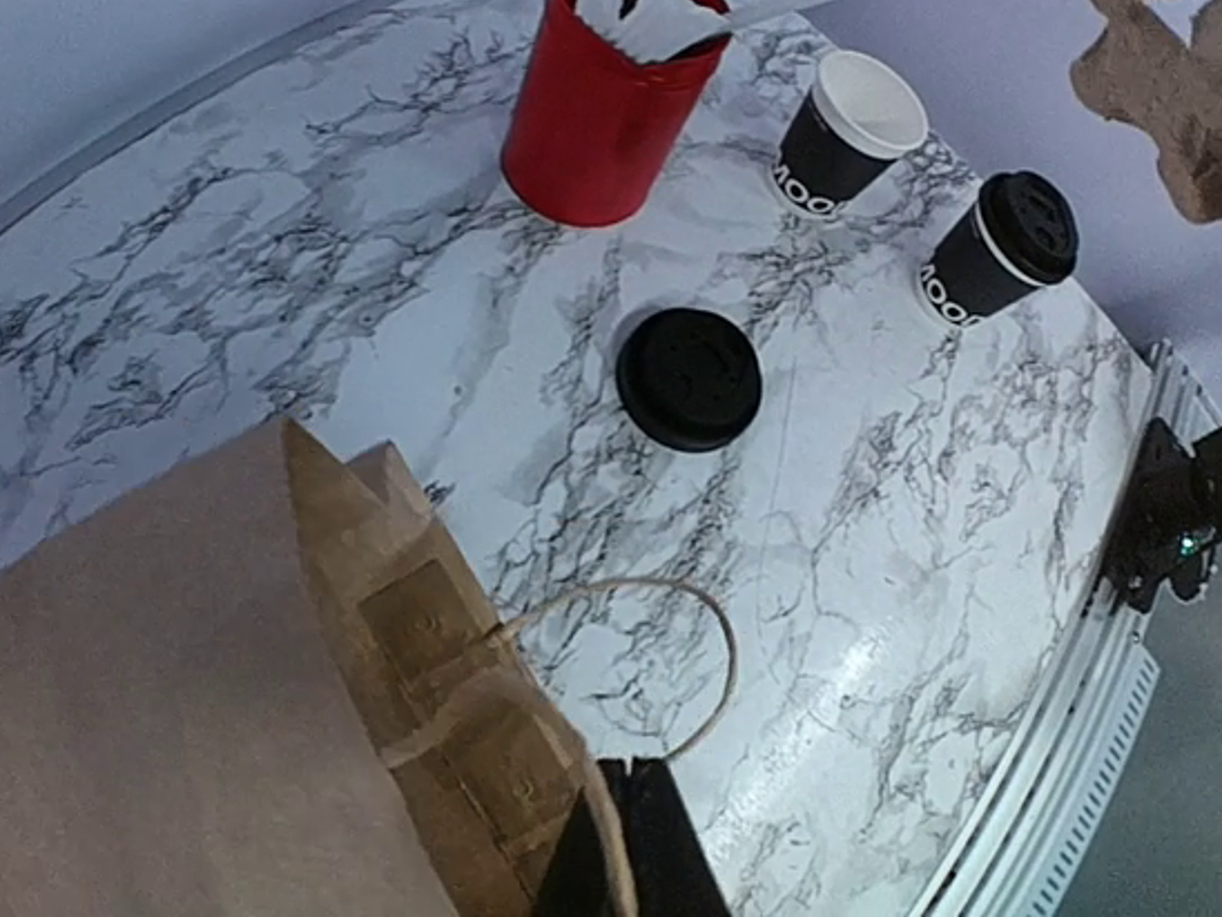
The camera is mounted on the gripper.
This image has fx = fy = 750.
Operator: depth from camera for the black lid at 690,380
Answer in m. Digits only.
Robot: 0.435
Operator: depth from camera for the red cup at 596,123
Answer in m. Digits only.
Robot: 0.398
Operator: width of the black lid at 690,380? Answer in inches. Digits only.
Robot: 3.4
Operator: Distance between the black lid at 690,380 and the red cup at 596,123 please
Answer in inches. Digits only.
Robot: 6.1
